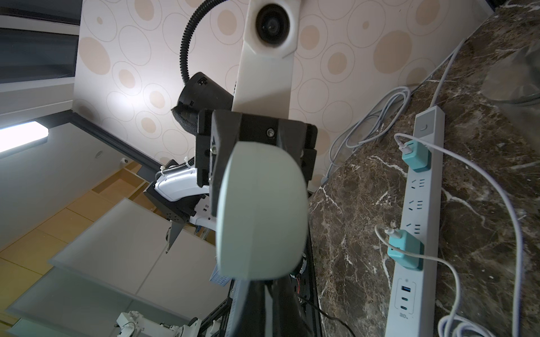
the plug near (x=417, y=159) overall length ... 6.4cm.
